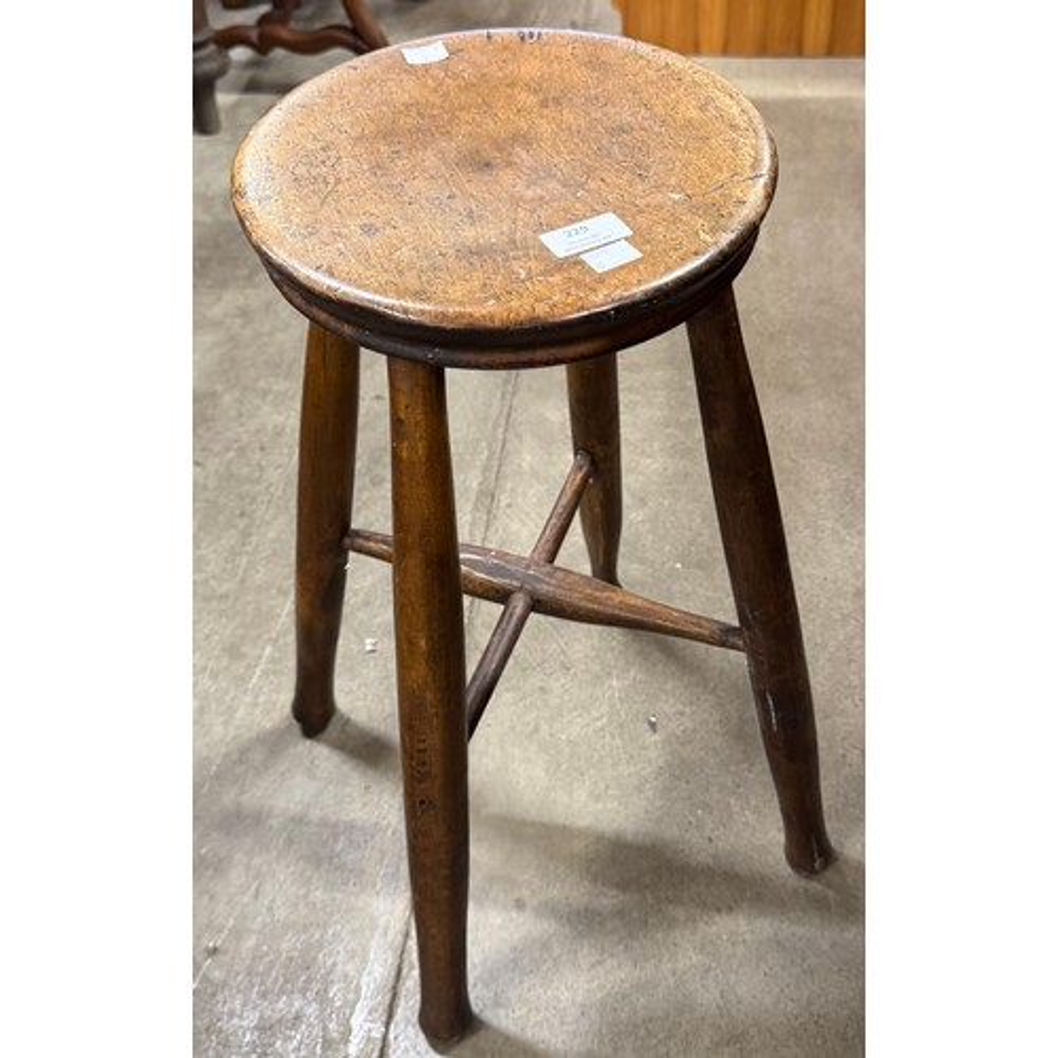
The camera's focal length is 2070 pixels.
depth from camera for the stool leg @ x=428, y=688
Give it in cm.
It's about 127.9 centimetres away.
